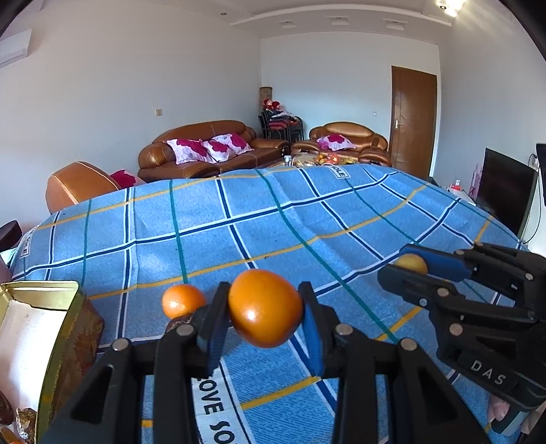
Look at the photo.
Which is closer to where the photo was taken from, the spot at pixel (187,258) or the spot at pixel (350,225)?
The spot at pixel (187,258).
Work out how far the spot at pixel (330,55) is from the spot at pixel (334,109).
113.1 centimeters.
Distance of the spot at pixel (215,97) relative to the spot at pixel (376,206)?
345.9 centimeters.
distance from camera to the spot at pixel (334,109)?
361.3 centimeters.
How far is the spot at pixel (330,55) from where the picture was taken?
315.8 centimeters.
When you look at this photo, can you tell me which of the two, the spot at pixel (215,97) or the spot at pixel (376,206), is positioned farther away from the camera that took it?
The spot at pixel (215,97).
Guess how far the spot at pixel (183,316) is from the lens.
15.2 centimeters.
